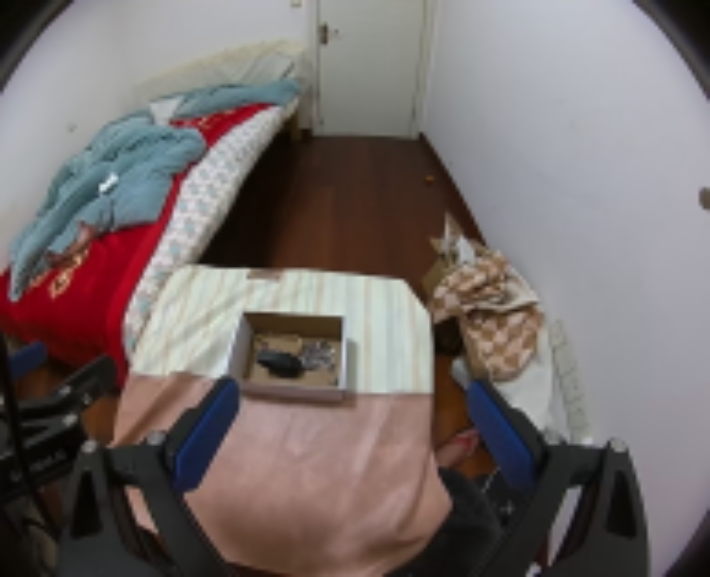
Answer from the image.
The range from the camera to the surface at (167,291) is 0.520 meters.
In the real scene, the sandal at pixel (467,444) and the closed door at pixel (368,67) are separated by 2.381 meters, point to point.
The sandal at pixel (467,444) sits 0.694 meters from the camera.
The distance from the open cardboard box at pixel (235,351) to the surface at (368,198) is 1.300 meters.
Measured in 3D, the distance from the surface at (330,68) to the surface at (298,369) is 2.186 meters.
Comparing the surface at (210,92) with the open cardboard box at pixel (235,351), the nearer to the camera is the open cardboard box at pixel (235,351).
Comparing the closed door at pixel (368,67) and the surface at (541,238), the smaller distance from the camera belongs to the surface at (541,238).
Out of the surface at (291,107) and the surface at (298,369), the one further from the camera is the surface at (291,107).
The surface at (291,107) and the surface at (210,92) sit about 0.774 meters from each other.
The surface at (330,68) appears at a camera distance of 1.519 meters.
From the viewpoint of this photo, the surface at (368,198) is 1.486 meters away.
